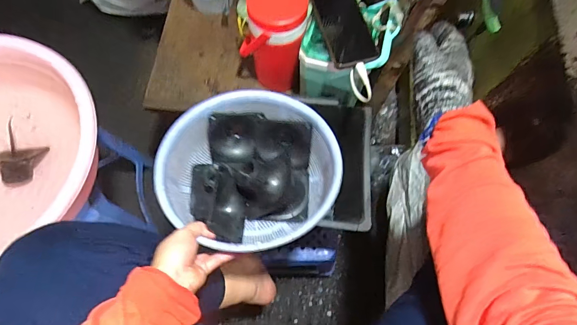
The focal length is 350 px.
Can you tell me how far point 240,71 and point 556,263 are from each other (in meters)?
0.649

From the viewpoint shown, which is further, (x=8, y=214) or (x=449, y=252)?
(x=8, y=214)

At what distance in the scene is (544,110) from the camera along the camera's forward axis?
0.714 metres

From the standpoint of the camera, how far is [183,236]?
437 mm

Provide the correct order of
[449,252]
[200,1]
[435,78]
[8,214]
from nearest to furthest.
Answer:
[449,252] < [435,78] < [8,214] < [200,1]

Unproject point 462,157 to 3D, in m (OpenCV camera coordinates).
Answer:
(0.181, -0.006, 0.368)

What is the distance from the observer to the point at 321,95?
26.98 inches

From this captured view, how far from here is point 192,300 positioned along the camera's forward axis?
0.390 m

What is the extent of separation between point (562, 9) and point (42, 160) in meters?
0.893

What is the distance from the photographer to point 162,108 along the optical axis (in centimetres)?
74.8

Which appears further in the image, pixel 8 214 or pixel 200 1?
pixel 200 1

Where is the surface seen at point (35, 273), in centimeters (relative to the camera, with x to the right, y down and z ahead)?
(-29.2, 12.7, 40.6)

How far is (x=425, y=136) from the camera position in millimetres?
414

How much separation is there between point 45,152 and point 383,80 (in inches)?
26.08

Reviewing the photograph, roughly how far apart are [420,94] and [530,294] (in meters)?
0.237

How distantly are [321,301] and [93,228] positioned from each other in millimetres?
741

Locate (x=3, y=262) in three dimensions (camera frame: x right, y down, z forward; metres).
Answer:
(-0.322, 0.113, 0.399)

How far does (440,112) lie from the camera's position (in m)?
0.398

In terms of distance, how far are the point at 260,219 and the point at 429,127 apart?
0.926ft

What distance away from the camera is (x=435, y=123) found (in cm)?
40.1

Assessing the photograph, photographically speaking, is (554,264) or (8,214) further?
(8,214)

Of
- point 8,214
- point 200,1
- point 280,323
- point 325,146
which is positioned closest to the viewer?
point 325,146

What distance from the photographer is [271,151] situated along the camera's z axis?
59.0 centimetres
